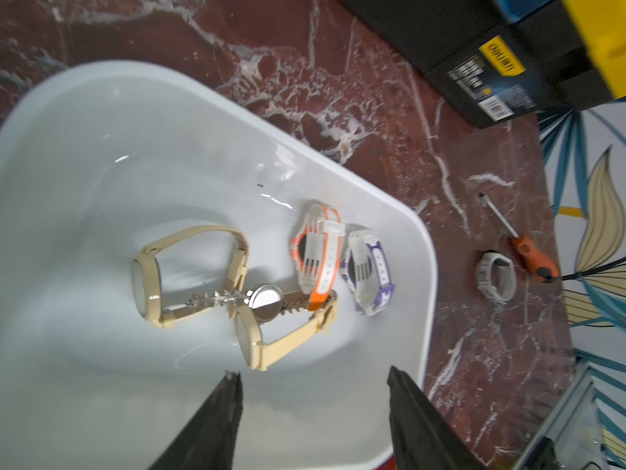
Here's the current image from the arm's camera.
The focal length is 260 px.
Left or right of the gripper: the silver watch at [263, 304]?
Left.
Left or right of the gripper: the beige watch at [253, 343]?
Left.
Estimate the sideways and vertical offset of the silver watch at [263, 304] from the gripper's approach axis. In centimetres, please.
3.6 cm to the left; 3.5 cm down.
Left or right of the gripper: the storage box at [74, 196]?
Left.
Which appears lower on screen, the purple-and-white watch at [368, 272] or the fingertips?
The fingertips.
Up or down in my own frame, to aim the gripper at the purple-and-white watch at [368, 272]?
Down.
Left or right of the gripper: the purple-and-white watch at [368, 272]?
Right.
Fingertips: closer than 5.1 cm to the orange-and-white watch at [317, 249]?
No.
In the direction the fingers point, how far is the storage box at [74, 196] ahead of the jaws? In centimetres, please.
7.0 cm.
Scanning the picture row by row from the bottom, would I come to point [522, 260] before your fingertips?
No.
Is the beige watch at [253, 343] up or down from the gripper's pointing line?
Down.
